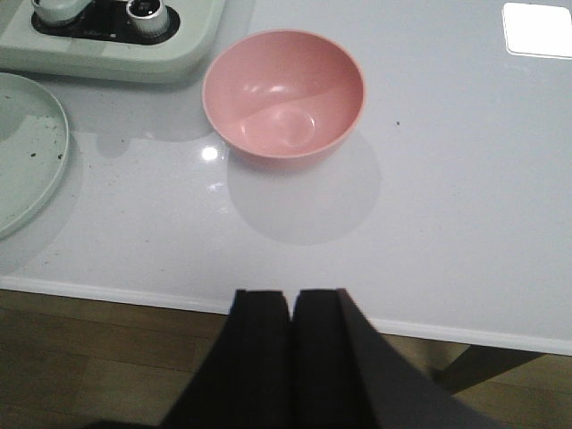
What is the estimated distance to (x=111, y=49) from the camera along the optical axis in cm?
38.2

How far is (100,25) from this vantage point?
394mm

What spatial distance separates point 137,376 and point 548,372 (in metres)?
0.969

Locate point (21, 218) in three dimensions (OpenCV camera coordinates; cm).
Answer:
(-21.1, 1.2, 35.6)

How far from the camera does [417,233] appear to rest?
0.365m

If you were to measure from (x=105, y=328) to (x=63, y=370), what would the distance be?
12.9cm

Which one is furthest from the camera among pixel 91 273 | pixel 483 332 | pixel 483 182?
pixel 483 182

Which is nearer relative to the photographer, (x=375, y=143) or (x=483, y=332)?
(x=483, y=332)

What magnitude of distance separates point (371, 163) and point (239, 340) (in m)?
0.326

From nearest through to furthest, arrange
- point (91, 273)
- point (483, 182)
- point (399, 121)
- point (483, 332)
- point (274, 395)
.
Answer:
point (274, 395)
point (483, 332)
point (91, 273)
point (483, 182)
point (399, 121)

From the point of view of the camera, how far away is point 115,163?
39.9 centimetres

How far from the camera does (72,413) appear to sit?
3.422 feet

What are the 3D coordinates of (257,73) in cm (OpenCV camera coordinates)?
(-2.3, -11.5, 39.0)

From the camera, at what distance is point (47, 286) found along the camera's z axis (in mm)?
350

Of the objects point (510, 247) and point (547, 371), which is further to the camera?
point (547, 371)

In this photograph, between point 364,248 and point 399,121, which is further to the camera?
point 399,121

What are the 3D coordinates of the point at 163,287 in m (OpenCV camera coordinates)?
(-0.095, 0.065, 0.347)

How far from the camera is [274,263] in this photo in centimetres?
35.5

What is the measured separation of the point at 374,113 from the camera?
42.1cm

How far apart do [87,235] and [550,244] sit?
0.378 meters

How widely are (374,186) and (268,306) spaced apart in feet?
0.979

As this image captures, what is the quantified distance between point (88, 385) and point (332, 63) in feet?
3.352

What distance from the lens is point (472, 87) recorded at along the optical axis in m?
0.433
